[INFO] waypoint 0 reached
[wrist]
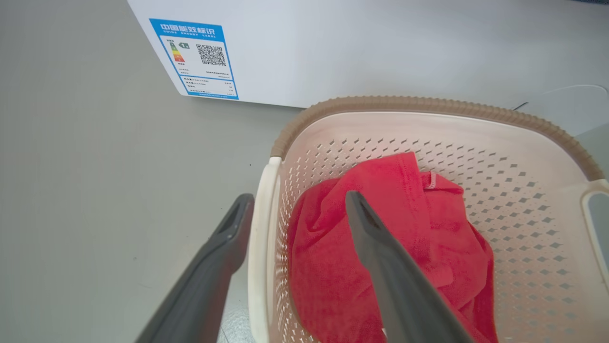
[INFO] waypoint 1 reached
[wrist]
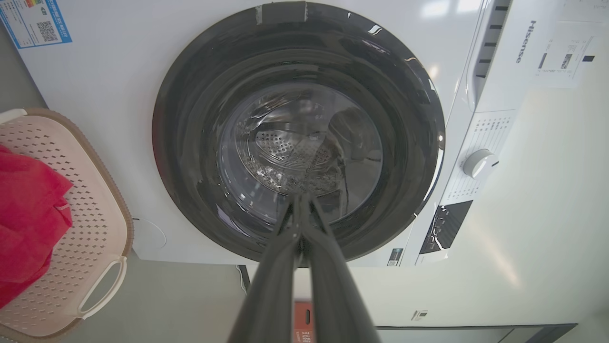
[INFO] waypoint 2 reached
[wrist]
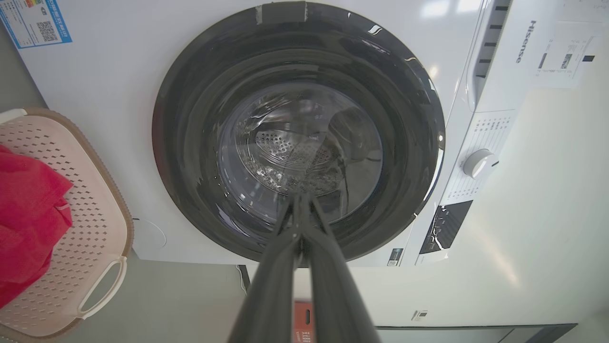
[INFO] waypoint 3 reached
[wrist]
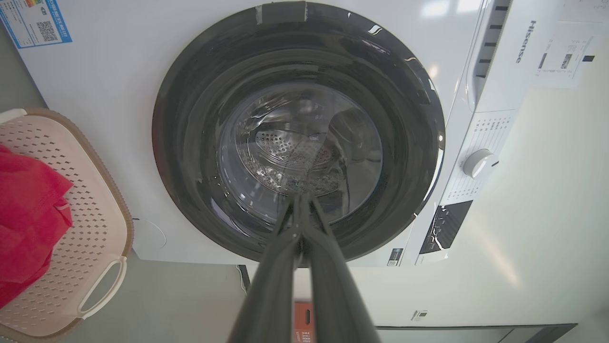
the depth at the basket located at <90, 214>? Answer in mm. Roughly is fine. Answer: 441 mm
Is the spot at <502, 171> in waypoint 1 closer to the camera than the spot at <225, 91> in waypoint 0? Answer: Nope
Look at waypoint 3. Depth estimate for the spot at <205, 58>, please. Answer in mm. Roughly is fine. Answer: 332 mm
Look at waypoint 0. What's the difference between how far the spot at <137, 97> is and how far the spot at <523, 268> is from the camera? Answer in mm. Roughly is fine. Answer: 117 mm
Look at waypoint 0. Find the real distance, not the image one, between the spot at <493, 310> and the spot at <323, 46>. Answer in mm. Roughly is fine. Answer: 349 mm
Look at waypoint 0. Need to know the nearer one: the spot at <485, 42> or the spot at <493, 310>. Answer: The spot at <485, 42>
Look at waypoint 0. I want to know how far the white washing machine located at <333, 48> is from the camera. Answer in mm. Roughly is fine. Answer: 238 mm
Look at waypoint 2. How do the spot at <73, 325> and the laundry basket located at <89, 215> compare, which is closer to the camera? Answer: The spot at <73, 325>
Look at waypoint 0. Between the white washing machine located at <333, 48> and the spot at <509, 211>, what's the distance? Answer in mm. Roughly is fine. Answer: 266 mm
